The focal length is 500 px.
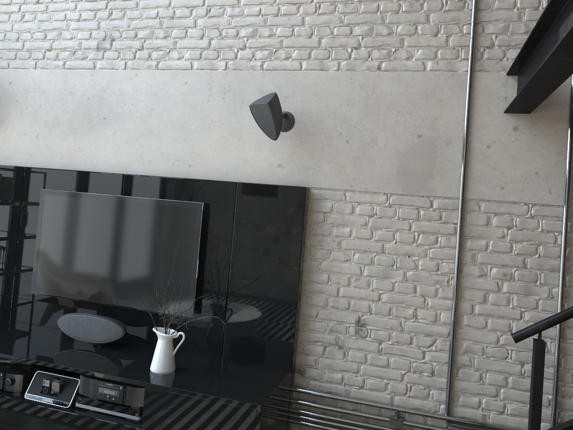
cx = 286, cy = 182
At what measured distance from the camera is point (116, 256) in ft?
11.4

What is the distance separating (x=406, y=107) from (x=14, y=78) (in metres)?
3.10

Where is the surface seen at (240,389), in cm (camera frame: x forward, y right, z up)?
(276, -25, -116)

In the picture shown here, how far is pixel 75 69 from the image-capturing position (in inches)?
152

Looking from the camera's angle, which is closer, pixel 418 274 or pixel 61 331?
pixel 418 274

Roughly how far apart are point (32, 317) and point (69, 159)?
1.21 metres

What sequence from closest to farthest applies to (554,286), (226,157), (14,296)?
(554,286) < (226,157) < (14,296)

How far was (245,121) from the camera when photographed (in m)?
3.44

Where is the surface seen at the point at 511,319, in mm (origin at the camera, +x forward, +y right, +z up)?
(2923, 1330, -806)

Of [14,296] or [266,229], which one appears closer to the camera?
[266,229]

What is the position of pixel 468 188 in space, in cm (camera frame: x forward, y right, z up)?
(302, 111, -4)

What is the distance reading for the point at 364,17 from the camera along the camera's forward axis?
326 cm

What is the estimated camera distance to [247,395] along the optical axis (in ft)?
8.85

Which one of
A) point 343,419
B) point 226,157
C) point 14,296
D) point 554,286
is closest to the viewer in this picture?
point 554,286

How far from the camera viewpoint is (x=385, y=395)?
3084 millimetres

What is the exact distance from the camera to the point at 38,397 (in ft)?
9.85

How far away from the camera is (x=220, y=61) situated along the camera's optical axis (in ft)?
11.6

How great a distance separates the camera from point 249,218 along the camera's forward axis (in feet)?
10.8

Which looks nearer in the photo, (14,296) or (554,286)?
(554,286)

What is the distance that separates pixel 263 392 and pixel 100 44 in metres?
2.78

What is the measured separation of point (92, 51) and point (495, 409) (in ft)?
12.2

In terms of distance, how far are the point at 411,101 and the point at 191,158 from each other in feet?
5.11

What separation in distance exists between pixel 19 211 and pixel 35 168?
0.36 m
